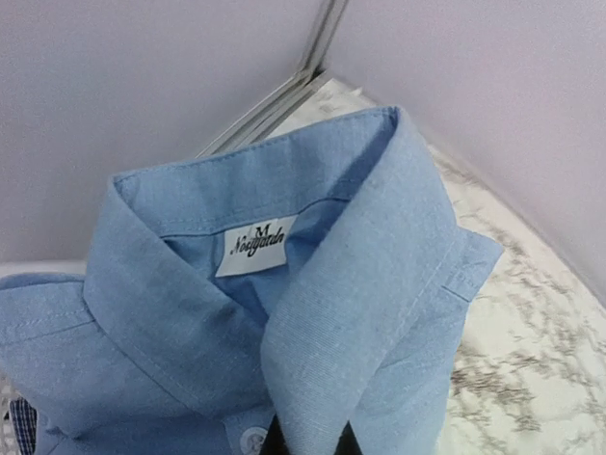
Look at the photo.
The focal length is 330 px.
**Question:** 0.087 m — is the spot at pixel (127, 417) closer than that to the camera? Yes or no?
**Answer:** No

**Question:** Is the spot at pixel (227, 133) located more distant from the camera compared to the spot at pixel (255, 180)? Yes or no?
**Answer:** Yes

**Question:** What's the camera's distance to the spot at pixel (550, 82)? Roughly is fine.
**Answer:** Maybe 0.33 m.

**Question:** Identify whichever of the spot at pixel (461, 434) and the spot at pixel (154, 388) lies farther from the camera.
**Answer:** The spot at pixel (461, 434) is further away.

**Question:** What's the distance to the spot at pixel (534, 101) from the camera position? Roughly is fine.
**Answer:** Around 0.37 m.

**Question:** What distance separates the spot at pixel (127, 417) from the spot at pixel (154, 388)? Roughly is fine.
**Answer:** Roughly 0.03 m.

**Question:** what's the real distance the spot at pixel (255, 180) to the spot at pixel (534, 101)
Roughly is fine.
**Answer:** ~0.44 m

